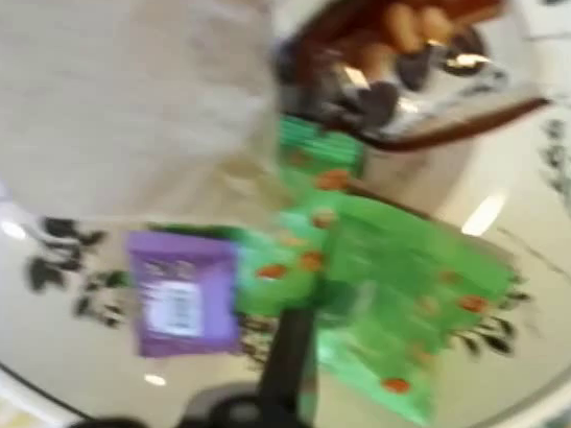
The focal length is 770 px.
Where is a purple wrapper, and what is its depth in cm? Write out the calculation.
Position in the image: (183, 265)
Edge pixels: (137, 295), (233, 293)
Apparent span = sqrt((233 - 137)^2 + (295 - 293)^2) = 96 px
Actual span: about 4.2 cm
Depth = focal length * actual span / apparent span = 770 * 4.2 / 96 = 33.7 cm
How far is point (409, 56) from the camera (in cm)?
28.7
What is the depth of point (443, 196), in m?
0.351
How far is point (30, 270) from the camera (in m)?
0.338
